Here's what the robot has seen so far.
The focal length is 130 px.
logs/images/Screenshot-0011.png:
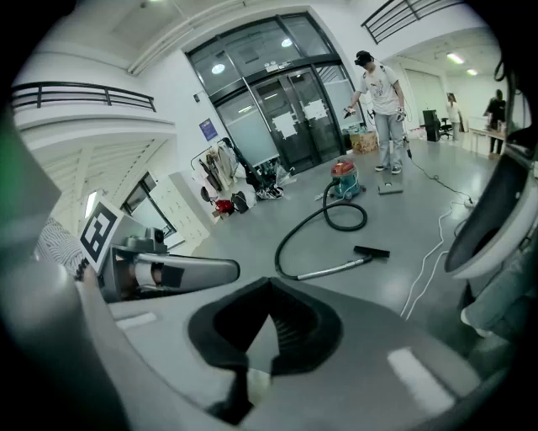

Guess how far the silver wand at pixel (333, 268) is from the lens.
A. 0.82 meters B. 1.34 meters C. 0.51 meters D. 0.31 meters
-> A
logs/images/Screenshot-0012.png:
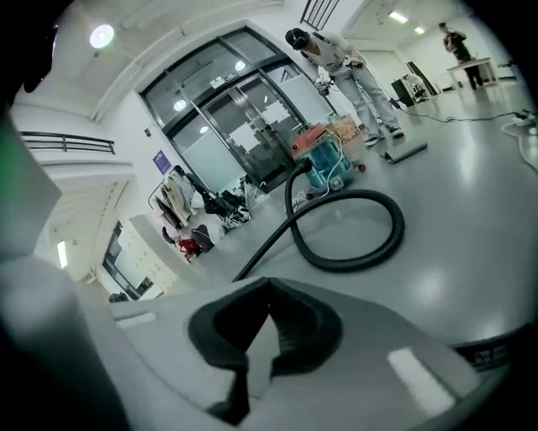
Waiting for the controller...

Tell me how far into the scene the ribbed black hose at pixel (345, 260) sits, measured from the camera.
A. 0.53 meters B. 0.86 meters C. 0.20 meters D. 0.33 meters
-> D
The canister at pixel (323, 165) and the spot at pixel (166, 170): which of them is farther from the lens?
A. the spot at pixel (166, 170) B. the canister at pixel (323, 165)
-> A
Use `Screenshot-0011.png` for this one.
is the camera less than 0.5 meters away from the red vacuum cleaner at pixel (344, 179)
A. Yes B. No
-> B
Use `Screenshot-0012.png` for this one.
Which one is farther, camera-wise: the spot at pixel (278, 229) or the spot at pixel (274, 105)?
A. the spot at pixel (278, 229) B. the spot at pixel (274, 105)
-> B
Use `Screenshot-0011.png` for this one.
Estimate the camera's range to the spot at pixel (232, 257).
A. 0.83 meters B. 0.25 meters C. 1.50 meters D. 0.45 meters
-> C
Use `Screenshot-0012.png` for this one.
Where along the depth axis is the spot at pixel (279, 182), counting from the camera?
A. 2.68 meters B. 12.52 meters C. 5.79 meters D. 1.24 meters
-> A
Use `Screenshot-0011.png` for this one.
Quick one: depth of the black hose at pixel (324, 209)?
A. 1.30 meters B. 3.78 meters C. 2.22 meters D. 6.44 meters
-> A
